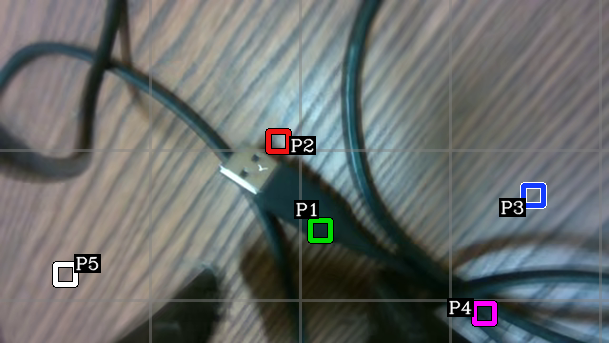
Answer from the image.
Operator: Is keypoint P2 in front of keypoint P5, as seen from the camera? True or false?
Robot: True.
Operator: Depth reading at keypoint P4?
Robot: 89mm.
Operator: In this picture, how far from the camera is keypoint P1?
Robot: 97mm.
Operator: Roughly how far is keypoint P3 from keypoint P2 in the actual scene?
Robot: 74mm.
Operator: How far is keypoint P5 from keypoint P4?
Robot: 168mm.
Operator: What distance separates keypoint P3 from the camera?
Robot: 82mm.
